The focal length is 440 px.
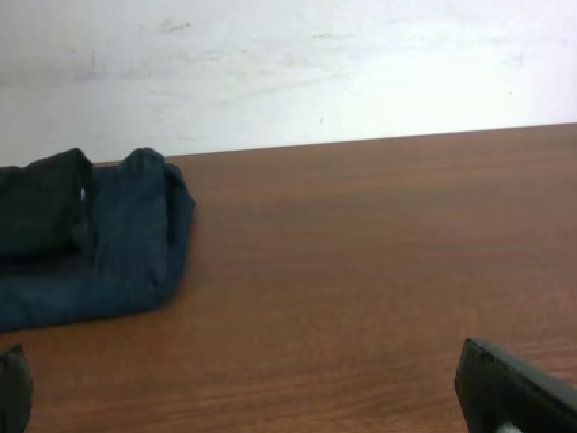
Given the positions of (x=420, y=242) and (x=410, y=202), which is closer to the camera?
(x=420, y=242)

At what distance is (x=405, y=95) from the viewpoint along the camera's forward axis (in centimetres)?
62.0

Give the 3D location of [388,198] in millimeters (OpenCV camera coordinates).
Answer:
(109, -20, 498)

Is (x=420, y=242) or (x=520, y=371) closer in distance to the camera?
(x=520, y=371)

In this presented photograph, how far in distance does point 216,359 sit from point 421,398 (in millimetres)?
136

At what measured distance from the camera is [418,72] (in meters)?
0.606

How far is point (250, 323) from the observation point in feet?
1.105

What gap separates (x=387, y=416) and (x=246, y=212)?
26.3 cm

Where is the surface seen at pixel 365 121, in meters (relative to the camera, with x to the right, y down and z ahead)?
(0.107, -0.134, 0.631)

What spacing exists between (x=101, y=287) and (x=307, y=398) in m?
0.167

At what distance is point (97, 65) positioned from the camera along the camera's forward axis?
0.540 m

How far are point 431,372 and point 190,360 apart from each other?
16.2 cm

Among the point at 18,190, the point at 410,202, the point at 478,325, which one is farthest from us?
the point at 410,202

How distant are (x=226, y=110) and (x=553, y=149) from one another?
16.83 inches

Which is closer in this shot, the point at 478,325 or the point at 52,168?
the point at 478,325

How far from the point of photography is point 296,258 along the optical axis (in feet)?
1.337

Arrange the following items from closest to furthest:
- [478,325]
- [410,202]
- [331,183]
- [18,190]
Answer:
[478,325]
[18,190]
[410,202]
[331,183]

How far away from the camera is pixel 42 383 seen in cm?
28.7

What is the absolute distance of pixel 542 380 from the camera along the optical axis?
7.7 cm

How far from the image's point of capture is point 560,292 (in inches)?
14.40

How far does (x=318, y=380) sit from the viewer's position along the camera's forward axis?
0.293 meters

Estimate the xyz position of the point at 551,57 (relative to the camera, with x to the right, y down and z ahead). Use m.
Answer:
(0.354, -0.215, 0.621)

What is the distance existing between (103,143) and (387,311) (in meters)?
0.449
